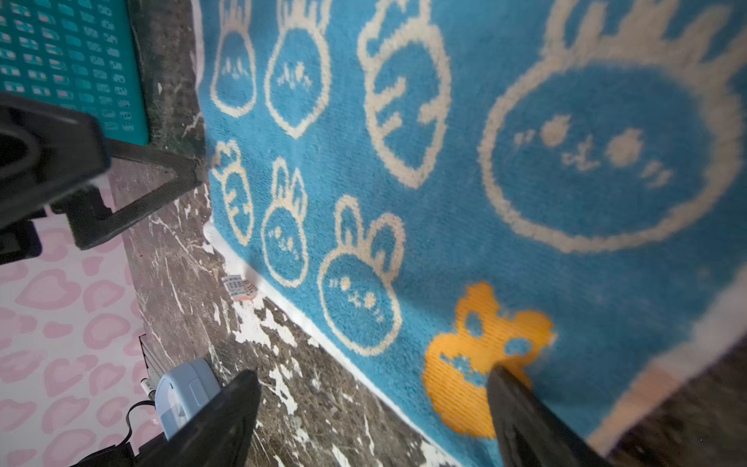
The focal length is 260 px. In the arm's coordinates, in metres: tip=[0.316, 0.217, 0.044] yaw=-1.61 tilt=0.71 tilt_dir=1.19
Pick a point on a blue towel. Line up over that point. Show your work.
Blue towel: at (478, 179)
Going straight down, the gripper lands at: (407, 345)
Gap right in the picture ≈ 0.023 m
Gap up in the picture ≈ 0.067 m
Picture right, in the arm's axes = (cos(yaw), sin(yaw)) = (cos(-1.61), sin(-1.61)) = (-0.039, -0.999)
Picture up, in the arm's axes = (-sin(yaw), cos(yaw)) = (0.999, -0.039)
Move = gap right × picture right + gap up × picture up = 0.023 × (-0.039, -0.999) + 0.067 × (0.999, -0.039) = (0.066, -0.026) m
Target = tip + move = (0.316, 0.217) + (0.066, -0.026) = (0.382, 0.191) m
Length of the move = √(0.066² + (-0.026)²) = 0.071 m
Already lined up (within 0.02 m)? 0.071 ≥ 0.02, so no
